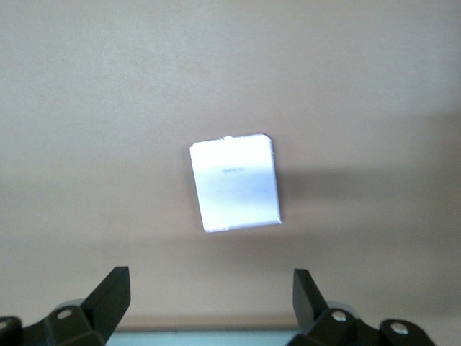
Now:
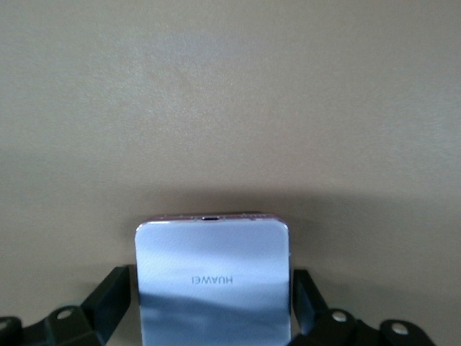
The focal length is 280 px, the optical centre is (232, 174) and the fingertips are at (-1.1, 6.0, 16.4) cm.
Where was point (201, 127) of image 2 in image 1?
[213, 91]
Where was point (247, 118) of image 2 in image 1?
[239, 82]
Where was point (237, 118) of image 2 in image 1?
[232, 83]
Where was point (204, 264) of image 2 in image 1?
[227, 162]
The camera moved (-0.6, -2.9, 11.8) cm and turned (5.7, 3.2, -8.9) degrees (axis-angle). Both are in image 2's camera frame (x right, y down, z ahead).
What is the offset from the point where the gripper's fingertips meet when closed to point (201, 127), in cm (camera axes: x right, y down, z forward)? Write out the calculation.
In image 1: (213, 91)
Lens distortion: small
Without the rotation = (213, 91) rotated by (-5.7, -3.2, 8.9) degrees = (209, 117)
Shift in y = 117 - 127 = -10 px
Pixels from centre = 117 - 174 = -57 px
Depth = (focal length · move down - pixels from centre · move ahead) / shift = (280 · (-2.9) - (-57) · 11.8) / (-10) = (-812 - (-672.6)) / (-10) = -139.4 / (-10) = 13.9 cm
Right of the camera = (x - centre x) · depth / focal length = (201 - 232) · 13.9 / 280 = -1.5 cm
Down from the camera = (y - centre y) · depth / focal length = (127 - 174) · 13.9 / 280 = -2.3 cm
Offset = (right, down, depth) - fingertips = (-1.5, -2.3, 13.9) - (-1.1, 6.0, 16.4) = (-0.4, -8.3, -2.5) cm
Between the fingers? no
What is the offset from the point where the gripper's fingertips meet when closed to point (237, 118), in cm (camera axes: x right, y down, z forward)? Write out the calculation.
In image 1: (232, 83)
Lens distortion: small
Without the rotation = (232, 83) rotated by (-5.7, -3.2, 8.9) degrees = (228, 113)
Shift in x = 228 - 237 = -9 px, too small to triangulate
Depth by eye ≈ 14.4 cm
Right of the camera = (x - centre x) · depth / focal length = (237 - 232) · 14.4 / 280 = 0.3 cm
Down from the camera = (y - centre y) · depth / focal length = (118 - 174) · 14.4 / 280 = -2.9 cm
Offset = (right, down, depth) - fingertips = (0.3, -2.9, 14.4) - (-1.1, 6.0, 16.4) = (1.4, -8.9, -2.0) cm
Between the fingers? no
